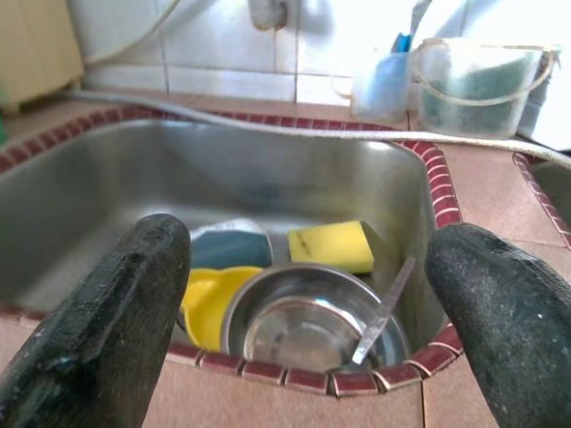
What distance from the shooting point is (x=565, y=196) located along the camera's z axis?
1.299 feet

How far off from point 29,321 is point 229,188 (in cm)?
32.6

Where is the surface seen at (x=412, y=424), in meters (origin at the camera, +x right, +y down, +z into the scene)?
(0.049, 0.081, 0.150)

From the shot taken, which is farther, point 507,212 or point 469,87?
point 469,87

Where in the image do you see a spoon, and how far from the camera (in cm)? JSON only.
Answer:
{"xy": [383, 309], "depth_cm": 31.9}

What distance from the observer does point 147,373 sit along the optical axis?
74 millimetres

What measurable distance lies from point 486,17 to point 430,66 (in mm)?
125

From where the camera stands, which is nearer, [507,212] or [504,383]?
[504,383]

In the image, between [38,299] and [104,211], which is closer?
[38,299]

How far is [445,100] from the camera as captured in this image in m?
0.366

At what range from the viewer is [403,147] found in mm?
407

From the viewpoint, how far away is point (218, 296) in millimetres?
363

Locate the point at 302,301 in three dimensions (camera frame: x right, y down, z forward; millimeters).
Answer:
(15, 77, 341)

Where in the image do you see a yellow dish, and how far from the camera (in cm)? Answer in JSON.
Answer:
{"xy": [209, 299], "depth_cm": 35.8}

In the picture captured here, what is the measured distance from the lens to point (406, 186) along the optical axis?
1.325 ft

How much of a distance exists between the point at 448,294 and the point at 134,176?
47.1cm

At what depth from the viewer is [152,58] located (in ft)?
1.736

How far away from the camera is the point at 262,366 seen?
17.3 cm

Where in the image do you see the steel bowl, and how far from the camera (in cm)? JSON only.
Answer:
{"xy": [310, 325], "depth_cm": 33.0}

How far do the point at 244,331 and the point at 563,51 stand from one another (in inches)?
15.02

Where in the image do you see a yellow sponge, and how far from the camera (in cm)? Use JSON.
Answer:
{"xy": [331, 247], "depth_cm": 44.7}
